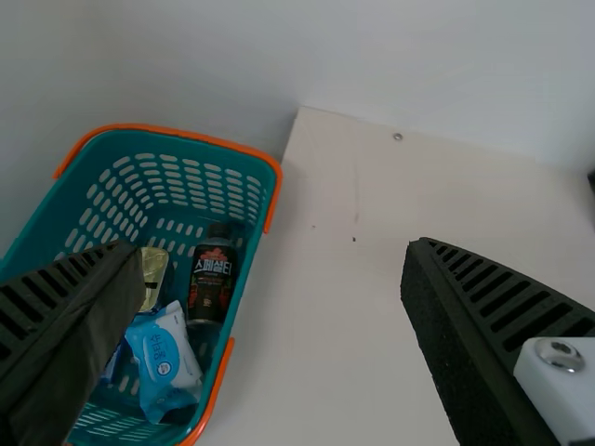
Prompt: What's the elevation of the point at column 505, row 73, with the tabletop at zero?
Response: roughly 13.6cm

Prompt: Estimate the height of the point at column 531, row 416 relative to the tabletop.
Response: roughly 38.2cm

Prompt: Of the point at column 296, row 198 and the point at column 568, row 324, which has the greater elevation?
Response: the point at column 568, row 324

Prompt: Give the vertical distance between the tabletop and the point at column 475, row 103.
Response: roughly 8.2cm

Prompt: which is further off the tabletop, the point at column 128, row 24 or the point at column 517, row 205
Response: the point at column 128, row 24

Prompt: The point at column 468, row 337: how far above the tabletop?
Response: roughly 37.1cm

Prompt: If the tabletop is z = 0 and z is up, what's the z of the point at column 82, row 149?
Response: roughly 5.9cm

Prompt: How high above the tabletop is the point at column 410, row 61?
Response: roughly 12.3cm

